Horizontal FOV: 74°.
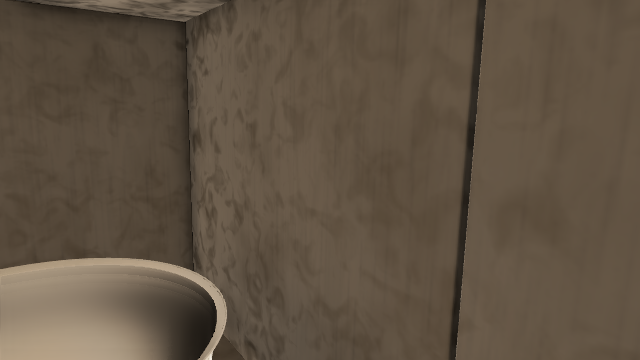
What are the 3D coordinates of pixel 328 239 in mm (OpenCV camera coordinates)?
(7, 49, 350)

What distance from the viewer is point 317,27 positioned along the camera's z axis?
13.30 inches

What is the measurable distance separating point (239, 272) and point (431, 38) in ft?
1.193

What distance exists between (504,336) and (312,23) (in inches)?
10.29

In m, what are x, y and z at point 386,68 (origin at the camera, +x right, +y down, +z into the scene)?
(0.044, -0.073, 0.279)

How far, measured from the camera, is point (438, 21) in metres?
0.242

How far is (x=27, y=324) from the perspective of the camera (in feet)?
1.245

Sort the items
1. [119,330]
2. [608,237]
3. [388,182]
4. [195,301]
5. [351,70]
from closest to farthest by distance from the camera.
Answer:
[608,237]
[388,182]
[351,70]
[195,301]
[119,330]

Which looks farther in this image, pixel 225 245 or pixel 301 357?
pixel 225 245

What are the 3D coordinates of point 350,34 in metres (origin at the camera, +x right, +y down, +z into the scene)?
(0.022, -0.104, 0.306)

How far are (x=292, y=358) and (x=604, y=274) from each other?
31.0 cm

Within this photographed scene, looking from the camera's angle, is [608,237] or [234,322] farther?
[234,322]

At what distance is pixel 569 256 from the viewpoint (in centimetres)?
19.3

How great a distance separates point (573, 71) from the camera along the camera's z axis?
0.608 feet

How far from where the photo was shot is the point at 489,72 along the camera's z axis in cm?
21.8

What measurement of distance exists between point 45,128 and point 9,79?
6.4 cm

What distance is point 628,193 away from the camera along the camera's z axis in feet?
0.564

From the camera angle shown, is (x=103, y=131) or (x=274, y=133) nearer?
(x=274, y=133)

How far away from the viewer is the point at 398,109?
0.273 meters

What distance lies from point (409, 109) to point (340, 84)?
0.073m

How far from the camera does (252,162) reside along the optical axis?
17.92 inches

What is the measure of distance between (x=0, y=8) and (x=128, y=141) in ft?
0.644

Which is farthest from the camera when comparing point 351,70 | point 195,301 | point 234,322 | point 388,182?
point 234,322
